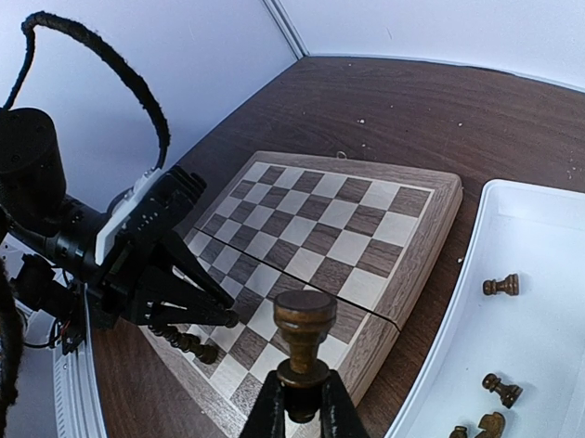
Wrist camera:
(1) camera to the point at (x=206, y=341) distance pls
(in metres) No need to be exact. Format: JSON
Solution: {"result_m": 0.27}
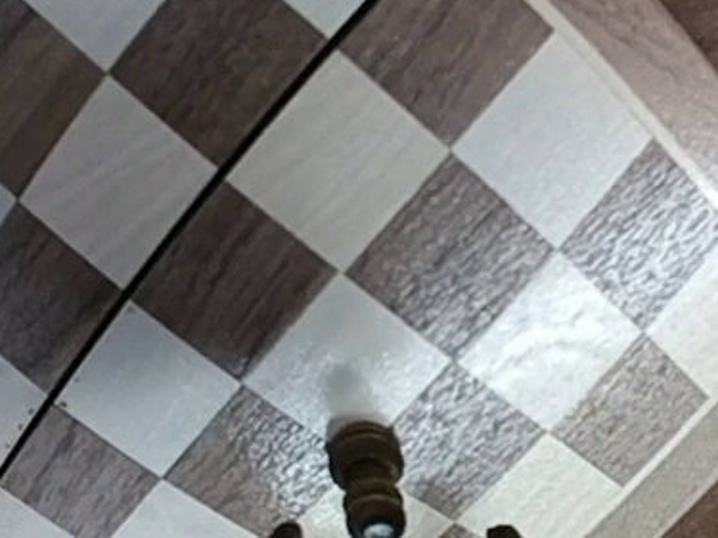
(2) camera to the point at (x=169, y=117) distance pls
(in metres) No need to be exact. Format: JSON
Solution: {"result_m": 0.11}
